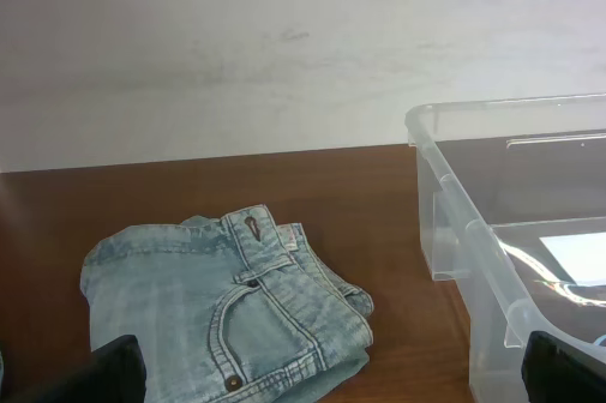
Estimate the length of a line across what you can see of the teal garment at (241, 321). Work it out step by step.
Actual size ≈ 20.0 cm
Edges: (91, 346), (369, 300)
Apparent size = sqrt((369 - 91)^2 + (346 - 300)^2) = 282 px
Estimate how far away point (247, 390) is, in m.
0.217
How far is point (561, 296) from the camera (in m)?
0.324
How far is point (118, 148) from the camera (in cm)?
61.0
